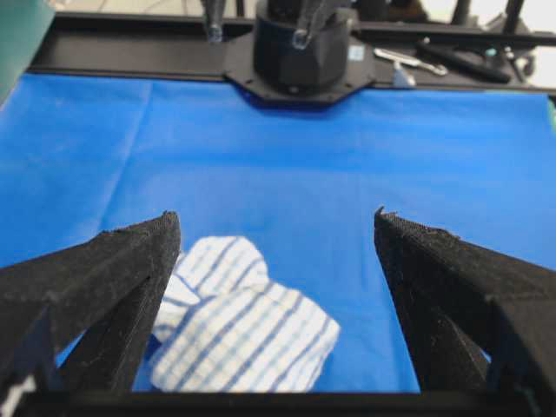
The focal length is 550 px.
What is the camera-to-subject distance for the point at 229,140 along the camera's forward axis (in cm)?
65.4

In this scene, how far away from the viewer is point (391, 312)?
0.47m

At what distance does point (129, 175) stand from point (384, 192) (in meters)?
0.28

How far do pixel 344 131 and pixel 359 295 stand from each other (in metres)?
0.26

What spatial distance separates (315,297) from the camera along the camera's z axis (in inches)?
18.83

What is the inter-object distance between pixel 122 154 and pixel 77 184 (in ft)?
0.22

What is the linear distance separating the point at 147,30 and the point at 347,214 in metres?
0.51

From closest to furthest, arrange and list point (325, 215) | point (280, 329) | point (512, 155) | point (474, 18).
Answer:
point (280, 329) → point (325, 215) → point (512, 155) → point (474, 18)

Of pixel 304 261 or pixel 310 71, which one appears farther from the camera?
pixel 310 71

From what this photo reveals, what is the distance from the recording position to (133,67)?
0.79 meters

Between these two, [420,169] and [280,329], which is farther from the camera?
[420,169]

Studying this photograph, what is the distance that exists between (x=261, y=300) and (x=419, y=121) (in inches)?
15.31

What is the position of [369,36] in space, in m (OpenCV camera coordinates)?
(0.161, -0.267, 0.875)

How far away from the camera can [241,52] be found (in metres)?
0.79

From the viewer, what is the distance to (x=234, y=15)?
3.173 ft

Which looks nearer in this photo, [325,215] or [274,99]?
[325,215]

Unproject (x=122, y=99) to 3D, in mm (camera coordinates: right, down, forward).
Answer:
(-190, -137, 719)

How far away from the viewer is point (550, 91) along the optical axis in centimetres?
75.0

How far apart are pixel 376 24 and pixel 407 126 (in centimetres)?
27.4

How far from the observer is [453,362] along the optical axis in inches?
4.76

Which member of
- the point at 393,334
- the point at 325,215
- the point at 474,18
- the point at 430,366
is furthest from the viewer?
the point at 474,18

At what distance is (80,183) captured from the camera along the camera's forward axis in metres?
0.59

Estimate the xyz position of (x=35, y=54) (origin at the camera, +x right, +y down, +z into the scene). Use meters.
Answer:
(-0.343, -0.222, 0.810)
